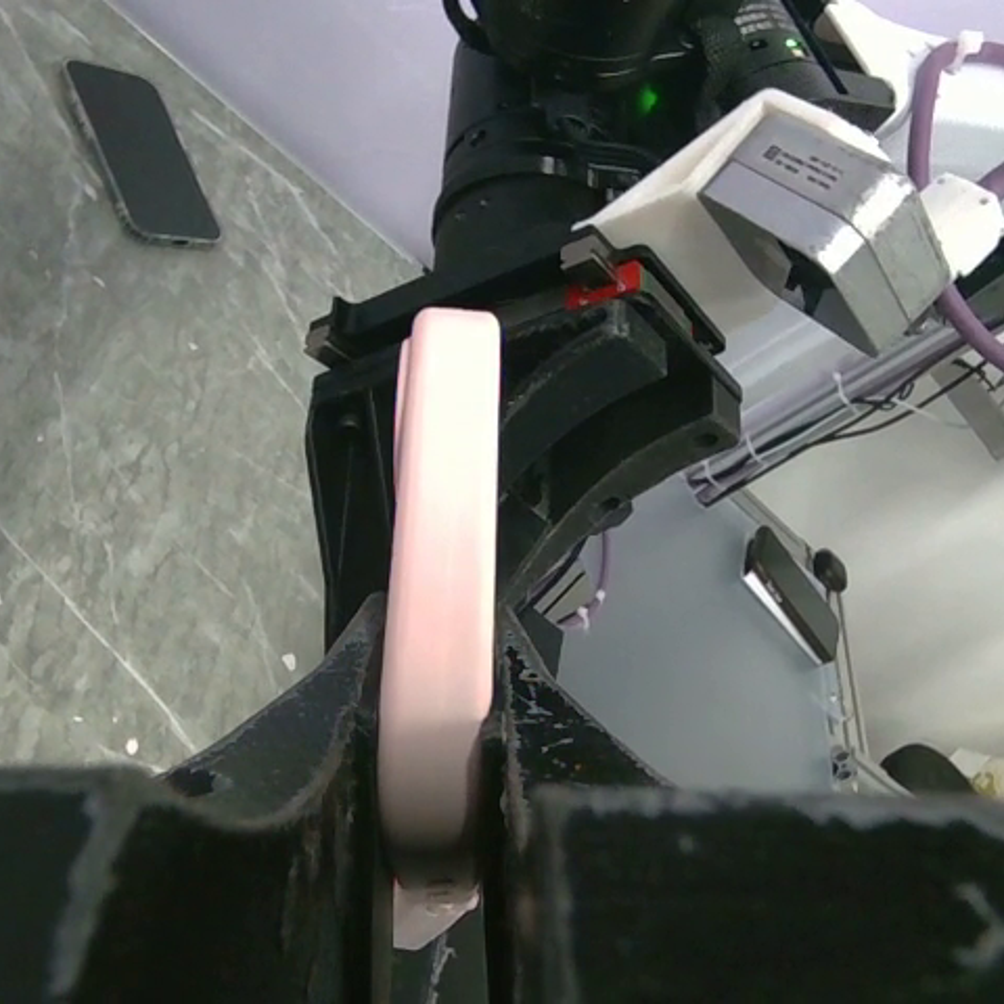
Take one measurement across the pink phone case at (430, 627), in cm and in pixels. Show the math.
Actual size ≈ 1.1 cm
Edge pixels: (388, 625), (492, 631)
Apparent size = sqrt((492 - 388)^2 + (631 - 625)^2) = 104 px
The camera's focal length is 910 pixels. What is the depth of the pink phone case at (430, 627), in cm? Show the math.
Distance = focal length * actual size / apparent size = 910 * 1.1 / 104 = 9.6 cm
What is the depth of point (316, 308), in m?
0.69
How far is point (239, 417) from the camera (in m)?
0.58
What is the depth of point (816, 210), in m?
0.18
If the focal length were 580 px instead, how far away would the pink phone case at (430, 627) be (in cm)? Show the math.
Distance = focal length * actual size / apparent size = 580 * 1.1 / 104 = 6.1 cm
